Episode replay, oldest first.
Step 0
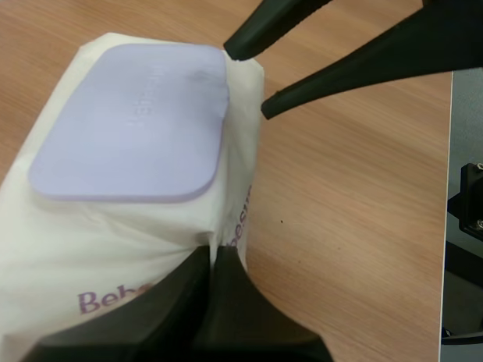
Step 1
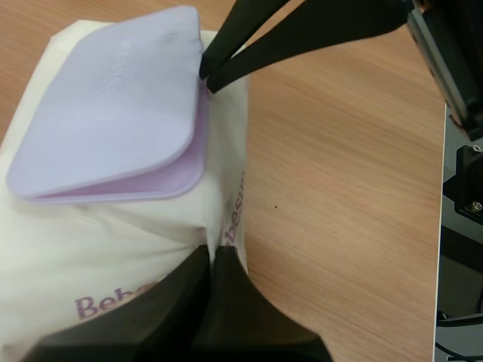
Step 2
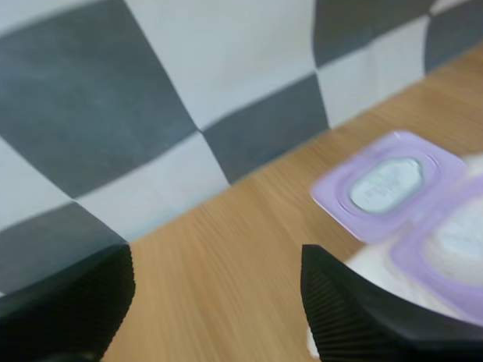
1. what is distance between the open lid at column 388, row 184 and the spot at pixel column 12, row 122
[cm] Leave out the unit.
32.3
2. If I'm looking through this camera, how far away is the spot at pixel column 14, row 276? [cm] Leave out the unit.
37.5
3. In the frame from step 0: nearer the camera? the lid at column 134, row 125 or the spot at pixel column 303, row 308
lid at column 134, row 125
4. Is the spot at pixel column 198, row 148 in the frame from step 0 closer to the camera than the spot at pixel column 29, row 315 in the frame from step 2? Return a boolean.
false
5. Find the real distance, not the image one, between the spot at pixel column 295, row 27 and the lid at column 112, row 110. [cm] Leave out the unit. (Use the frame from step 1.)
7.1
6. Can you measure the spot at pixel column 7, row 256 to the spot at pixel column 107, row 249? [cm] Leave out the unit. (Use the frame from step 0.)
3.5
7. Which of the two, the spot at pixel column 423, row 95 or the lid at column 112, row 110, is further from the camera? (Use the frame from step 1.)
spot at pixel column 423, row 95
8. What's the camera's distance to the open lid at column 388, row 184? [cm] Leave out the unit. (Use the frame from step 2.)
23.2
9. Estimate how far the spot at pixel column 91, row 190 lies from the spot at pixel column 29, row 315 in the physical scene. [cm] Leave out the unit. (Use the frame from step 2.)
29.0
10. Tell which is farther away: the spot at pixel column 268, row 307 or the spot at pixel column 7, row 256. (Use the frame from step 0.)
spot at pixel column 7, row 256
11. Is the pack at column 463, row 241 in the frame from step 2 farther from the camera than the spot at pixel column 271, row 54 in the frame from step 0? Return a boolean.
false
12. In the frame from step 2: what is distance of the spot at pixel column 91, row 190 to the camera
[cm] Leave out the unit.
33.3
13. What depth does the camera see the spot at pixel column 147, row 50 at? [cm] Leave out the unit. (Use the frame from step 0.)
17.0
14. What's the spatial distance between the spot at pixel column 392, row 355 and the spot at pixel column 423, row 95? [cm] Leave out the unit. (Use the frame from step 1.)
26.2
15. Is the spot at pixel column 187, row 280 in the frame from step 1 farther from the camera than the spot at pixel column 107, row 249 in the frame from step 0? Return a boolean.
false
